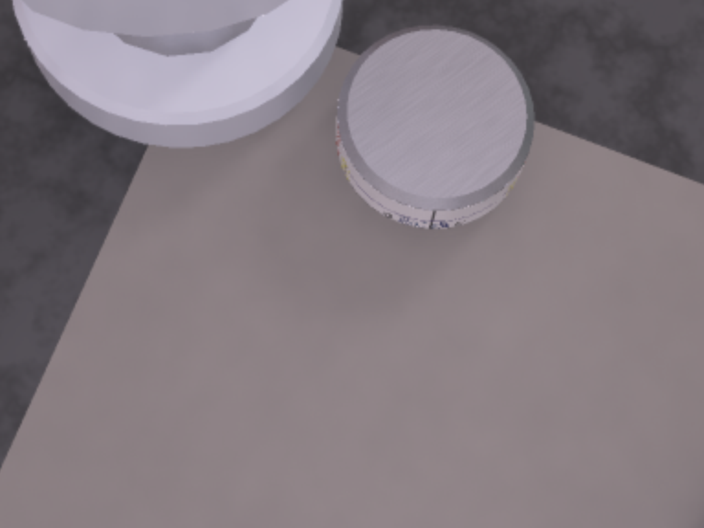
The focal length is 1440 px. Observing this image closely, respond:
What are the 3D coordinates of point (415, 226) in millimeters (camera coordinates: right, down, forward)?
(28, -16, 631)

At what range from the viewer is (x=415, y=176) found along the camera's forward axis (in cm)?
60.6

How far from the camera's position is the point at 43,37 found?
0.618m

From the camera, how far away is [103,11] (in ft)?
1.745

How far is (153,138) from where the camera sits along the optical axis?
24.85 inches

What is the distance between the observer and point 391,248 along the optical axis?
2.078ft

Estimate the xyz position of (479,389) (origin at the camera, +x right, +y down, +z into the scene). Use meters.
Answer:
(0.055, 0.054, 0.617)

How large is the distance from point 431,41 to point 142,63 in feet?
0.404

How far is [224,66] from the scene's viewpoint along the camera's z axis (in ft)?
2.024

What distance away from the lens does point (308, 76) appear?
0.631 m

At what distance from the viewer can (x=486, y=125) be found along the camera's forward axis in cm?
61.3

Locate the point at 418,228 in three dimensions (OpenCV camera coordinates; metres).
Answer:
(0.030, -0.016, 0.636)

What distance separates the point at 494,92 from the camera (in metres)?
0.617
